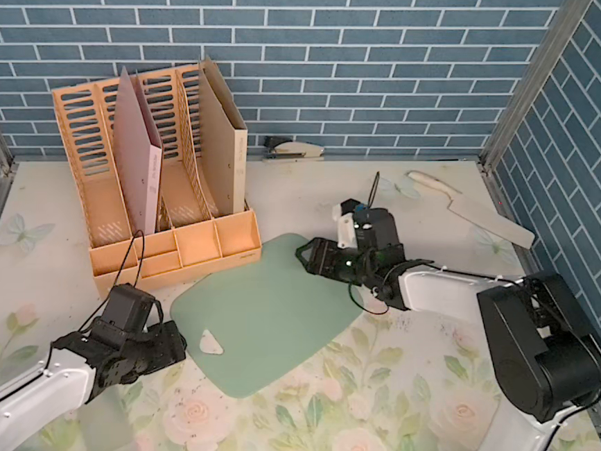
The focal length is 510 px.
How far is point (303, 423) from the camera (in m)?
0.849
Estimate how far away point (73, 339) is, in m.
0.651
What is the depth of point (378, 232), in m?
0.778
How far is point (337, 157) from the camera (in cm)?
126.2
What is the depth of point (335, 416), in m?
0.857
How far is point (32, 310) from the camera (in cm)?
97.7
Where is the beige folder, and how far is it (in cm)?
(224, 163), 94.6 cm
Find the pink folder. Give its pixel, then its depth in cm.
(136, 139), 89.3 cm
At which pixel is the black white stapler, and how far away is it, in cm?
(301, 151), 124.8 cm
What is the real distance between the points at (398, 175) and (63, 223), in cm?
77.9
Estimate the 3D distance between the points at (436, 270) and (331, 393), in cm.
31.9
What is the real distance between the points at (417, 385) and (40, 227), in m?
0.812
